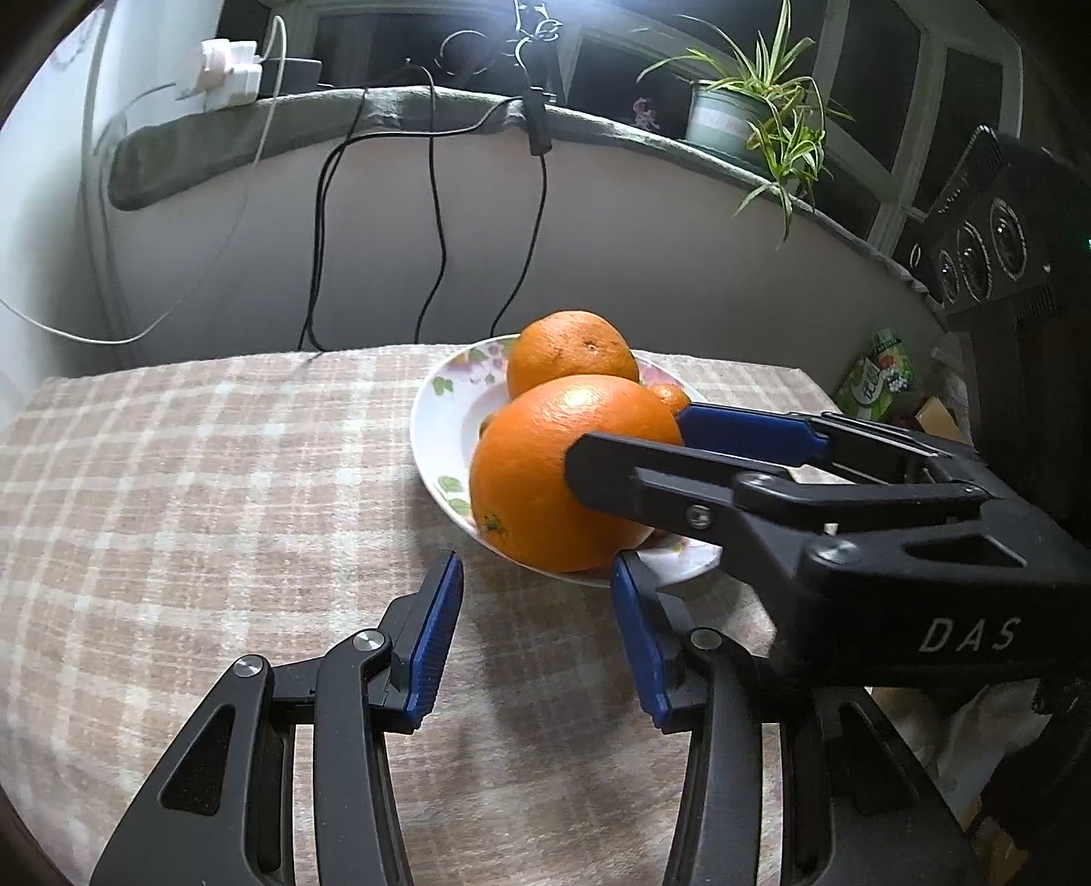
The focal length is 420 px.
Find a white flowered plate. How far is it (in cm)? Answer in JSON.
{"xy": [464, 389], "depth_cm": 22.0}
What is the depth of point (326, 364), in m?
0.254
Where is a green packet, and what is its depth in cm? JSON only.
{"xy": [880, 373], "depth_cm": 57.9}
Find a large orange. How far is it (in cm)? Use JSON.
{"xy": [566, 343], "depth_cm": 20.1}
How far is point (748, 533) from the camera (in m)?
0.064
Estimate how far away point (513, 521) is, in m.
0.116
